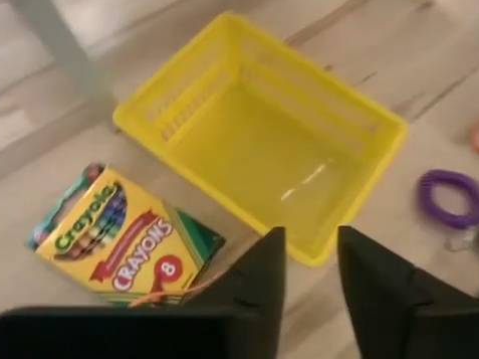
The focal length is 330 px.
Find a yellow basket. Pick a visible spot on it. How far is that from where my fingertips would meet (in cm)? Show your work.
Where the fingertips would meet: at (314, 238), depth ≈ 11.0 cm
Yellow basket: at (261, 138), depth ≈ 26.0 cm
Forward = object depth - fingertip depth = 26.0 - 11.0 = 15.0 cm
Right of the fingertips ≈ -2.8 cm
Down from the fingertips ≈ -5.3 cm
Straight-line distance = sqrt(forward^2 + right^2 + down^2) = sqrt(15.0^2 + (-2.8)^2 + (-5.3)^2) = 16.2 cm
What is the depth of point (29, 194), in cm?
22.8
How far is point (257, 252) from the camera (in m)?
0.082
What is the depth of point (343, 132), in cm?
25.0
